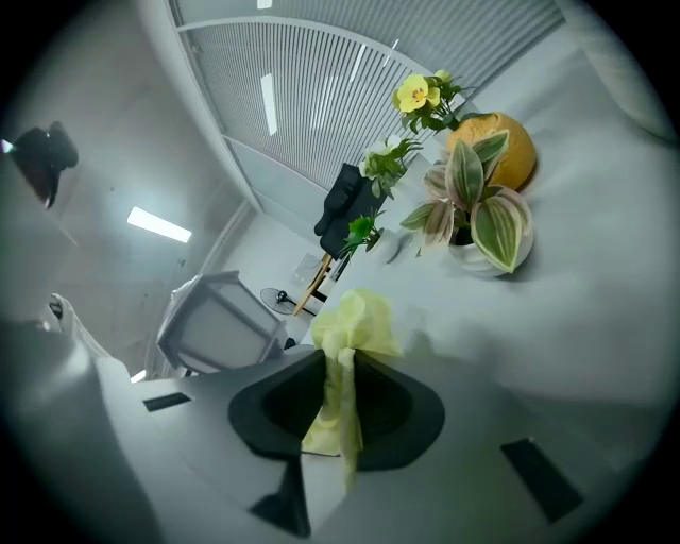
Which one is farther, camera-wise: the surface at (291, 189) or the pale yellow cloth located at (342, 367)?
The surface at (291, 189).

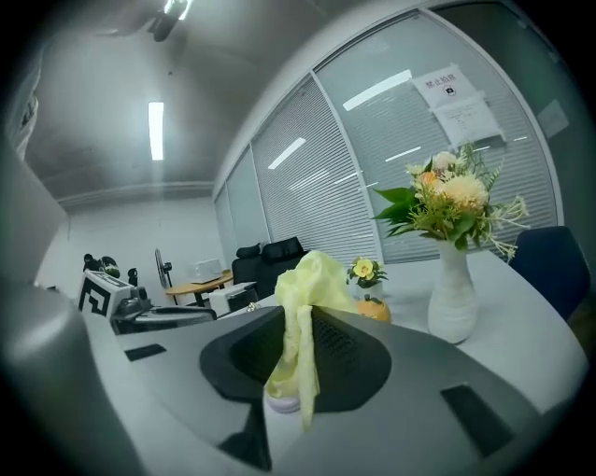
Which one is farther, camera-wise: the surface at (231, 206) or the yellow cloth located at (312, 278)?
The surface at (231, 206).

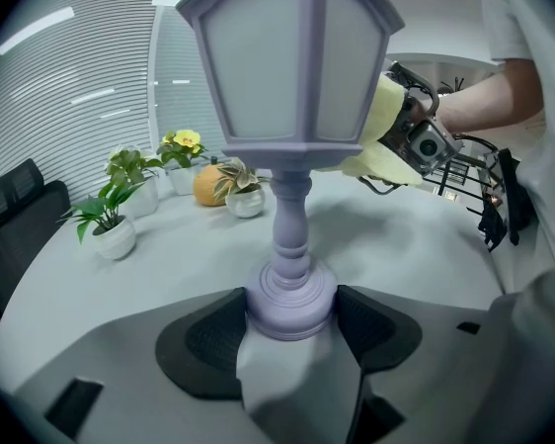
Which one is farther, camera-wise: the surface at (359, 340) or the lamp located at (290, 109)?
The surface at (359, 340).

